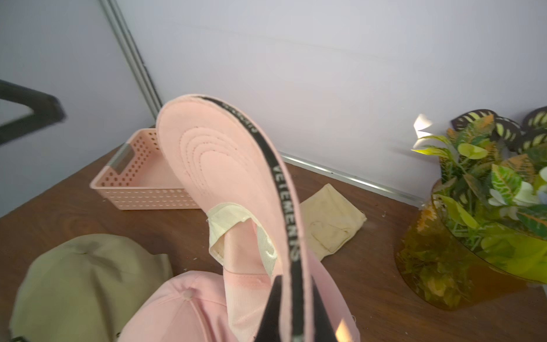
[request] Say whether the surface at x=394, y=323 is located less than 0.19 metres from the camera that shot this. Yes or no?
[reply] No.
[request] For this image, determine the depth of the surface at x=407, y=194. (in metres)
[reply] That's 0.478 metres.
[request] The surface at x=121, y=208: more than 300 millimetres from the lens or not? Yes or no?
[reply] Yes.
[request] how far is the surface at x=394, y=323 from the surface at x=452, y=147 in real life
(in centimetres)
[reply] 28.6 centimetres
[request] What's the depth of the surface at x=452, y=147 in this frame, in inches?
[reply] Depth: 11.2 inches.
